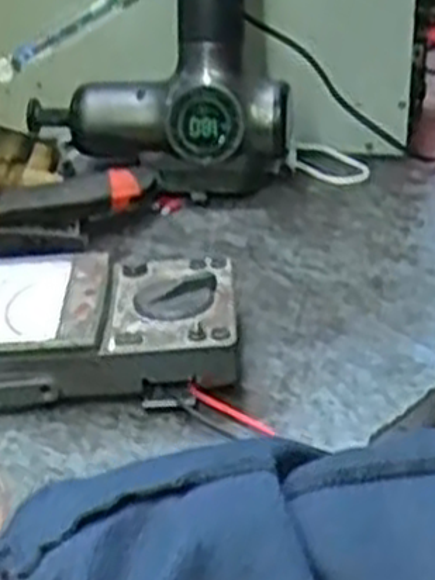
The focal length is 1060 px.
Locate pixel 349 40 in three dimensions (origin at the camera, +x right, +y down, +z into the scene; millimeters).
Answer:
(107, -201, 895)

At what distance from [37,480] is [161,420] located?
3.26 inches

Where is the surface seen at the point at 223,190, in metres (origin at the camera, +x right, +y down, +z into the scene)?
(0.004, -0.078, 0.855)

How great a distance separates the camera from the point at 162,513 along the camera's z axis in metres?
0.302

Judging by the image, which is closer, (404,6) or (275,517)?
(275,517)

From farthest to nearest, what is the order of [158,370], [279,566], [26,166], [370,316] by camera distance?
1. [26,166]
2. [370,316]
3. [158,370]
4. [279,566]

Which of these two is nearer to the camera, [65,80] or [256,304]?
[256,304]

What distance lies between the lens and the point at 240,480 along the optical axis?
31.3cm

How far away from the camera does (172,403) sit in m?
0.599

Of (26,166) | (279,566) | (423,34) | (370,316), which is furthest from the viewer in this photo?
(423,34)

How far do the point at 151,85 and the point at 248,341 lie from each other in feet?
0.945

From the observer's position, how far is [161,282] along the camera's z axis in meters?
0.651

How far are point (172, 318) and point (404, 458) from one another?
29.2cm

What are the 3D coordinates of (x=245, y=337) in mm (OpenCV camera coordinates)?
(18, 30, 670)

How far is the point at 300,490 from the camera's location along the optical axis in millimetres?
328

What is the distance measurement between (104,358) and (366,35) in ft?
1.392

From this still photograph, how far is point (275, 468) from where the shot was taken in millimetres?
324

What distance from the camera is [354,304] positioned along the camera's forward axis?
0.697m

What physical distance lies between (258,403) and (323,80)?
0.326m

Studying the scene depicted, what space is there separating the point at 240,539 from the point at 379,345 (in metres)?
0.371

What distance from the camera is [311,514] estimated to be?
32.0 cm

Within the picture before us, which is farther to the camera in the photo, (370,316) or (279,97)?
(279,97)

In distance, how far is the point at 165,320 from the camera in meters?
0.613
